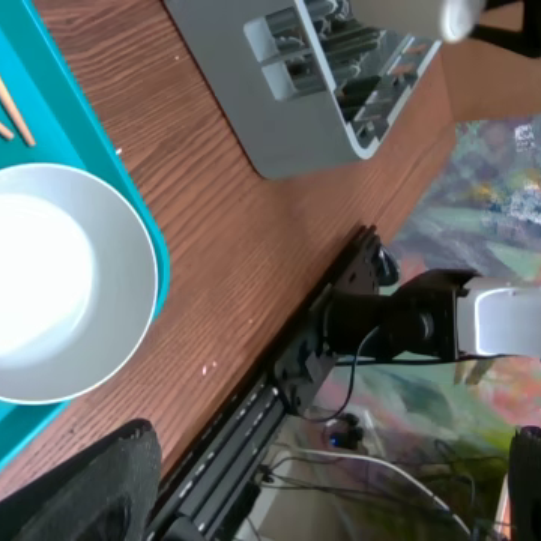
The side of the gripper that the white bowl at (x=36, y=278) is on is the left.
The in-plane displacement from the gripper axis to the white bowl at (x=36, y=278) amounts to 7 in left and 2 in down.
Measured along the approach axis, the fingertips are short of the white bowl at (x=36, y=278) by 7 in.
